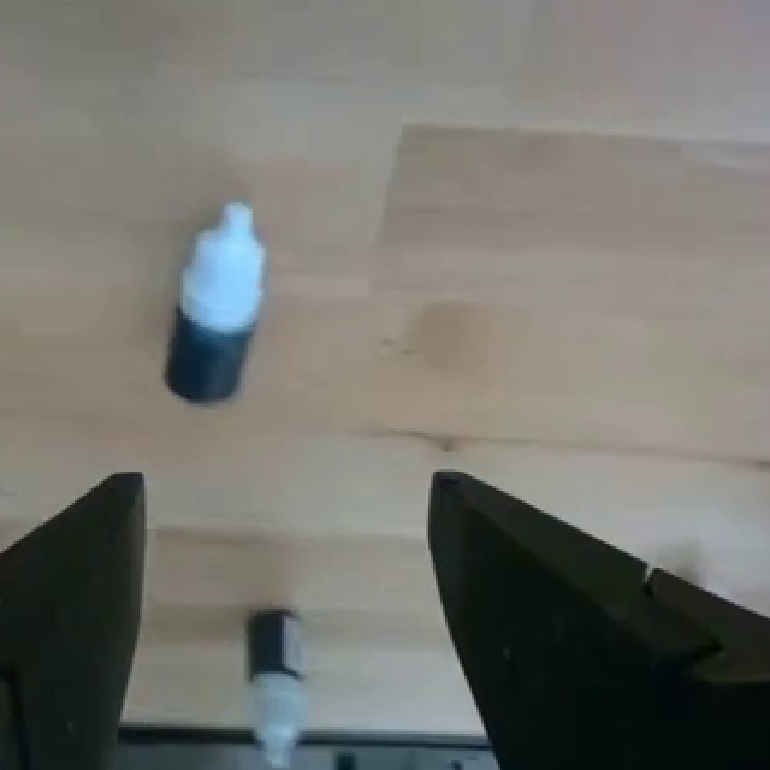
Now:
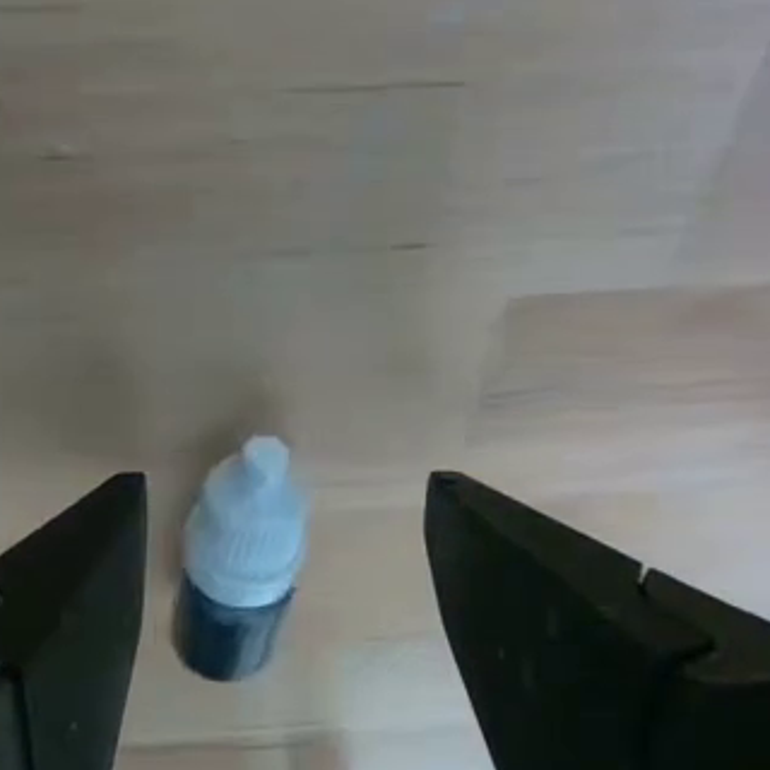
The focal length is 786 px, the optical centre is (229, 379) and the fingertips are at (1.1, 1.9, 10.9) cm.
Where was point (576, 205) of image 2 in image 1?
[438, 58]
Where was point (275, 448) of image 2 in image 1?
[243, 209]
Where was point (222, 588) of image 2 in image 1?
[202, 311]
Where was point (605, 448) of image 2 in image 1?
[471, 260]
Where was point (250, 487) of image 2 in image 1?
[224, 232]
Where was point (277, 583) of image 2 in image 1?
[241, 309]
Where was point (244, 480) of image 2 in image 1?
[220, 229]
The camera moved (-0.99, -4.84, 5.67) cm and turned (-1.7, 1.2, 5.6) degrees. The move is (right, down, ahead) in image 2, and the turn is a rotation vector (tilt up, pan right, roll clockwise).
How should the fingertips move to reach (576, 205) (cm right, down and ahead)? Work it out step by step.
In image 1: (438, 58)
Lens distortion: small
Without the rotation = (438, 58) rotated by (1.7, -1.2, -5.6) degrees = (389, 14)
Shift in y = 14 − 205 = -191 px
Pixels from centre = 14 − 379 = -365 px
Depth = (focal length × move down − pixels from centre × move ahead) / shift = (786 × (-4.84) − (-365) × 5.67) / (-191) = (-3804.24 − (-2069.55)) / (-191) = -1734.69 / (-191) = 9.1 cm
Right of the camera = (x − centre x) × depth / focal length = (576 − 229) × 9.1 / 786 = 4.0 cm
Down from the camera = (y − centre y) × depth / focal length = (205 − 379) × 9.1 / 786 = -2.0 cm
From the fingertips = (right, down, depth) − fingertips = (4.0, -2.0, 9.1) − (1.1, 1.9, 10.9) = (2.9, -3.9, -1.8) cm
Would closing now pinch that exact spot? no
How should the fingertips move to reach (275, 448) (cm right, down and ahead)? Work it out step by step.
In image 1: (243, 209)
Lens distortion: small
Without the rotation = (243, 209) rotated by (1.7, -1.2, -5.6) degrees = (209, 185)
Shift in y = 185 − 448 = -263 px
Pixels from centre = 185 − 379 = -194 px
Depth = (focal length × move down − pixels from centre × move ahead) / shift = (786 × (-4.84) − (-194) × 5.67) / (-263) = (-3804.24 − (-1099.98)) / (-263) = -2704.26 / (-263) = 10.3 cm
Right of the camera = (x − centre x) × depth / focal length = (275 − 229) × 10.3 / 786 = 0.6 cm
Down from the camera = (y − centre y) × depth / focal length = (448 − 379) × 10.3 / 786 = 0.9 cm
From the fingertips = (right, down, depth) − fingertips = (0.6, 0.9, 10.3) − (1.1, 1.9, 10.9) = (-0.5, -1.0, -0.6) cm
Would closing now pinch that exact spot? maybe
